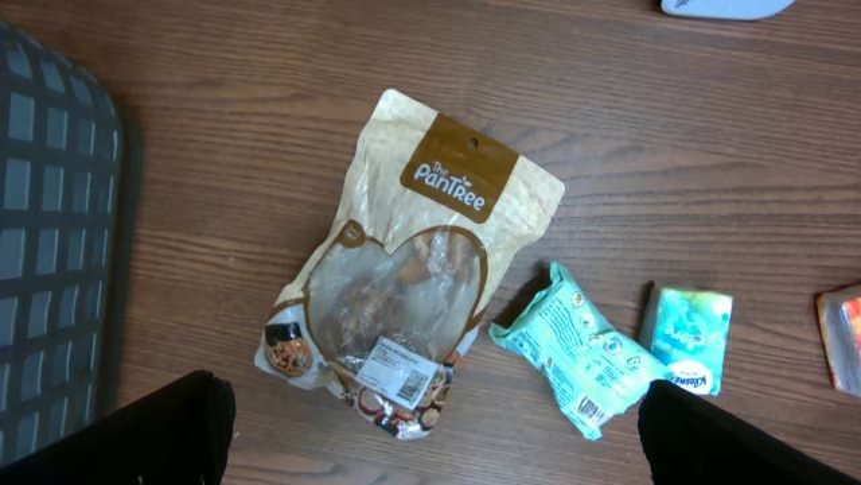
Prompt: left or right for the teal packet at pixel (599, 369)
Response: Right.

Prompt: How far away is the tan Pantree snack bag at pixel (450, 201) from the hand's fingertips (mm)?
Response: 220 millimetres.

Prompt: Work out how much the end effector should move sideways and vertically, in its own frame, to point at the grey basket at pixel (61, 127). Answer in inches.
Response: 8.4 inches to the left, 0.9 inches up.

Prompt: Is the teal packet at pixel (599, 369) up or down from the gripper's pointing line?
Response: Down.

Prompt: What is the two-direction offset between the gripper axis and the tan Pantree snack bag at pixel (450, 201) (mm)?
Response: 13 millimetres to the right, 36 millimetres down.

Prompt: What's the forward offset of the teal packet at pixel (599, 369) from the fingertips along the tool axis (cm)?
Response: 16.9 centimetres.

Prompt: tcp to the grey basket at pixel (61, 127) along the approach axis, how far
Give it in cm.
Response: 18.1 centimetres.

